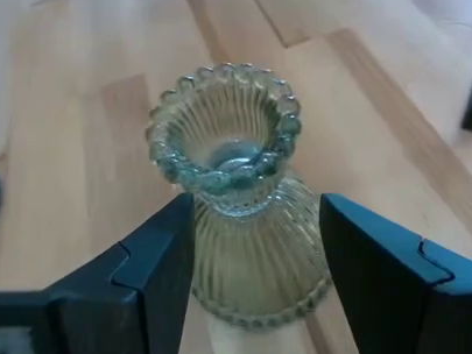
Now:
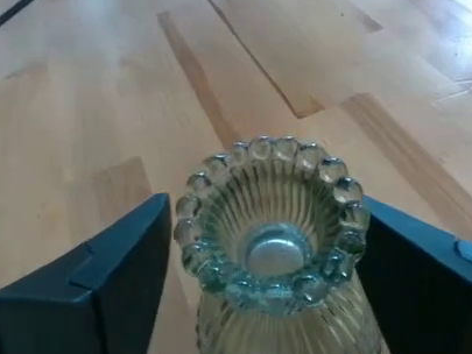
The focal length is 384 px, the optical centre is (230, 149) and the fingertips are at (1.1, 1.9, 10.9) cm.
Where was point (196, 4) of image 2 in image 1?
out of view
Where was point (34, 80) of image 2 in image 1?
[56, 9]
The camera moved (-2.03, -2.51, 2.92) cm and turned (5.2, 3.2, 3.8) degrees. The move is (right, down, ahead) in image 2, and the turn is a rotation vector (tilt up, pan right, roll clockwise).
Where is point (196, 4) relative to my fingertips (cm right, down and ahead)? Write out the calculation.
In image 1: out of view, so can't triangulate
Depth by eye ≈ 30.2 cm
Right of the camera = (x - centre x) × depth / focal length = (196 - 230) × 30.2 / 384 = -2.7 cm
Down from the camera = (y - centre y) × depth / focal length = (4 - 149) × 30.2 / 384 = -11.4 cm
Offset = (right, down, depth) - fingertips = (-2.7, -11.4, 30.2) - (1.1, 1.9, 10.9) = (-3.8, -13.3, 19.3) cm
Between the fingers? no
